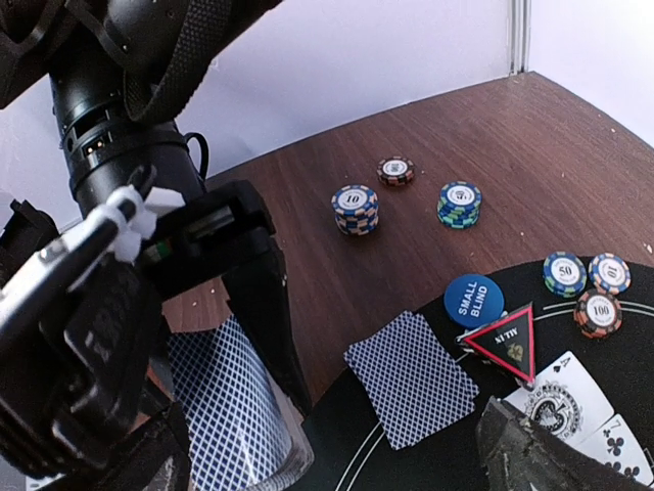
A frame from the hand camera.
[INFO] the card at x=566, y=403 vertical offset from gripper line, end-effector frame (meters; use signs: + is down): 0.088
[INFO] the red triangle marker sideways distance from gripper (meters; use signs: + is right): 0.120
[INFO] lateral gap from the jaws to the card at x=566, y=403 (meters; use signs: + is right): 0.160
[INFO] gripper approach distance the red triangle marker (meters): 0.109
